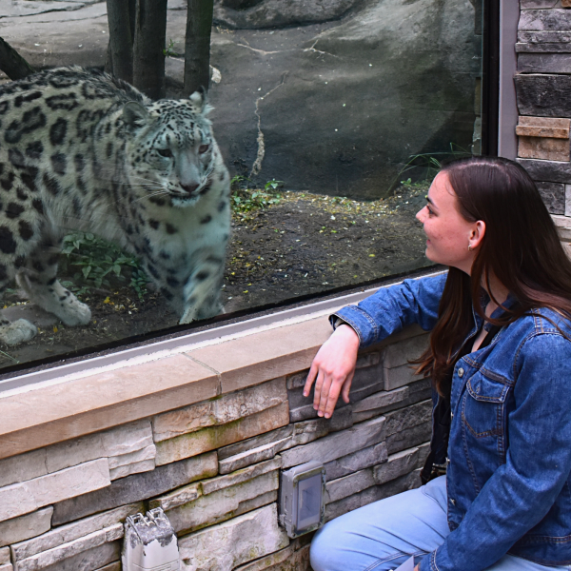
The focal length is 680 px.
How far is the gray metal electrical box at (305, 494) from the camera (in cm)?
227.3
